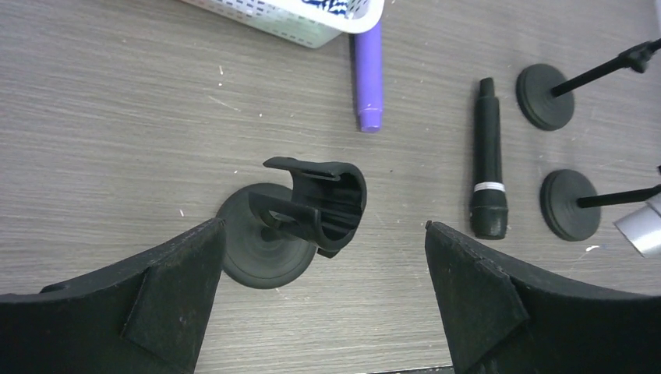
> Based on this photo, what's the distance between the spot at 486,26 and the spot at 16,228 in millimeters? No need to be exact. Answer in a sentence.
It comes to 650 mm.
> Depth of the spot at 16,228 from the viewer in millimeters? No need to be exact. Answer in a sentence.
It's roughly 298 mm from the lens.
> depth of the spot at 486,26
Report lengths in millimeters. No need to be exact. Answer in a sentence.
It's 533 mm away.
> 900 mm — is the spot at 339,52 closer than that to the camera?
Yes.
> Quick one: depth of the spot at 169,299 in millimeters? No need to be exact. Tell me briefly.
Looks like 98 mm.
